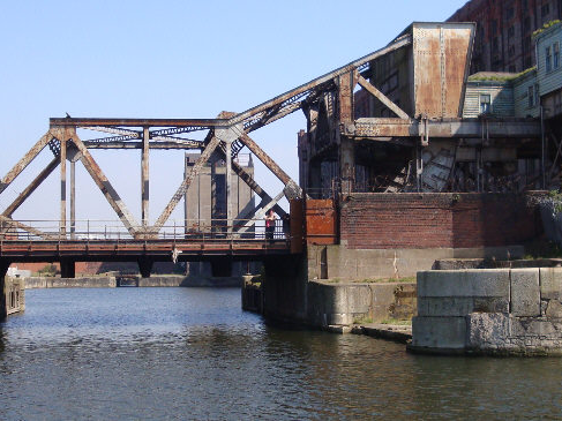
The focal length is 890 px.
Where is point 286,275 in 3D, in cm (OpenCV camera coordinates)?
(32, 356, 4913)

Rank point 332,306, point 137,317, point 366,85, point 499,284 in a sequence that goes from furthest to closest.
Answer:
point 137,317, point 366,85, point 332,306, point 499,284

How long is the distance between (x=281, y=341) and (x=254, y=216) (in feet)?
37.6

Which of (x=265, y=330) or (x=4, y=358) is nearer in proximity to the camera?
(x=4, y=358)

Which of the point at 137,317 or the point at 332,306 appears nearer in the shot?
the point at 332,306

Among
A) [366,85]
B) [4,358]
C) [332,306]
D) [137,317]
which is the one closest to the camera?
[4,358]

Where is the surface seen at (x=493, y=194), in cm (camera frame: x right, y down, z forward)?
(1053, -80, 4441)

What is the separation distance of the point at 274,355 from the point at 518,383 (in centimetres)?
1074

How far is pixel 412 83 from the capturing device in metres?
48.9

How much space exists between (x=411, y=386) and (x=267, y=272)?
3174 centimetres

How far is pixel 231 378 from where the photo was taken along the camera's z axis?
26.9 metres

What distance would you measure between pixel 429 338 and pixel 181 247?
18518mm

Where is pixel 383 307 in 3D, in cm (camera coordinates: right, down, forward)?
(447, 422, 3893)

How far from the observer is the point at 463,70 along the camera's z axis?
4894 cm

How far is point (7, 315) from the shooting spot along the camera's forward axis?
5993 cm

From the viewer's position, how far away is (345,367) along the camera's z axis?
2793 centimetres

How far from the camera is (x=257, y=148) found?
158 feet

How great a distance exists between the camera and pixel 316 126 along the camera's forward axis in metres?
52.4

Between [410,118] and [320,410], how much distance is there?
2904 cm

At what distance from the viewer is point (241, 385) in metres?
25.6

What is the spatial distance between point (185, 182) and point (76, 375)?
2032 cm

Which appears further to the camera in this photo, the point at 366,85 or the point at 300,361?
the point at 366,85

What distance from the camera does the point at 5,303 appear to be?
58.2 metres
